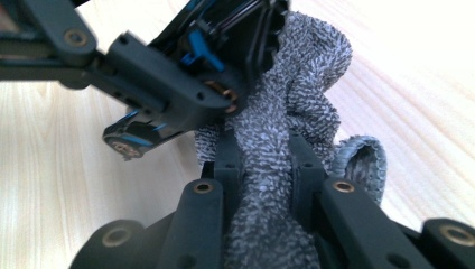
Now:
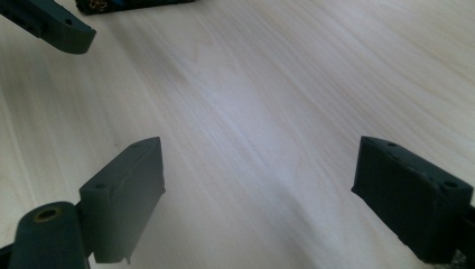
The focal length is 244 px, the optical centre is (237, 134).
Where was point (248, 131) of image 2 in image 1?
hidden
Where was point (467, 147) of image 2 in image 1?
out of view
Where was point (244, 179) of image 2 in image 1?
out of view
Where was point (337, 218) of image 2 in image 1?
out of view
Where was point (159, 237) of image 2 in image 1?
out of view
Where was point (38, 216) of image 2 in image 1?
on the gripper
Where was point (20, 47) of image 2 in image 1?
[79, 129]
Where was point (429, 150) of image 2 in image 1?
out of view
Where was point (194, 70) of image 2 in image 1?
hidden
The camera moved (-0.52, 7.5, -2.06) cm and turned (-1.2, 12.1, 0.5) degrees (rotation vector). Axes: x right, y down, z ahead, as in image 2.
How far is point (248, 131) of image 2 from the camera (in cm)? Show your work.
Match in image 1: hidden, so can't triangulate
Depth by eye ≈ 18.0 cm
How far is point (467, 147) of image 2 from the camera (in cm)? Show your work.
Match in image 1: out of view, so can't triangulate
Depth by eye ≈ 16.7 cm
